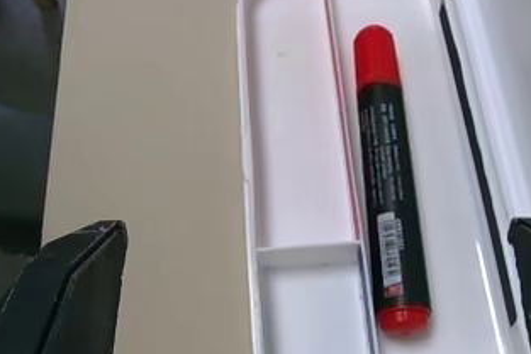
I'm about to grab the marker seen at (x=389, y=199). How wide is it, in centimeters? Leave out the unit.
1.7

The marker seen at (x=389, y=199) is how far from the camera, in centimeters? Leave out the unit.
23.1

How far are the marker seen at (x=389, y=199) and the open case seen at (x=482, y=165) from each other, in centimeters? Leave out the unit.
4.1

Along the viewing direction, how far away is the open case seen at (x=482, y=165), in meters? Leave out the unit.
0.245

